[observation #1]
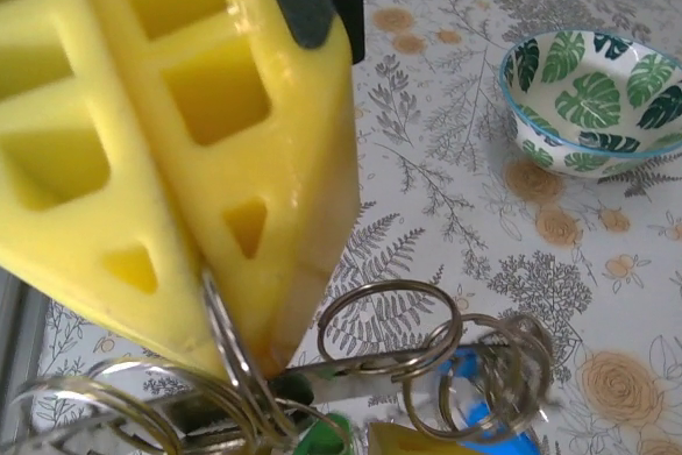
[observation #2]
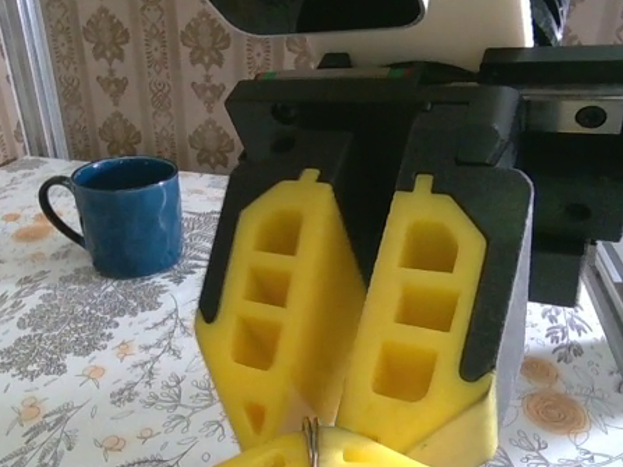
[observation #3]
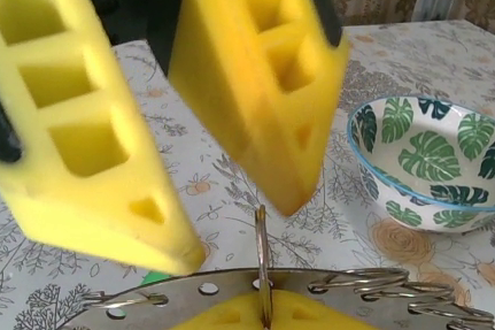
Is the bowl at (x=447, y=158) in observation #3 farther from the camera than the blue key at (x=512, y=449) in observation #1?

Yes

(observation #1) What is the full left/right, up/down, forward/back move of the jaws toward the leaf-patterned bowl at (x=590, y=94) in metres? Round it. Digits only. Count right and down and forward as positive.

[0.20, -0.05, 0.28]

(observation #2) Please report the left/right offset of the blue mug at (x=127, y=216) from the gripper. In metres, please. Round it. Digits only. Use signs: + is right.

-0.15

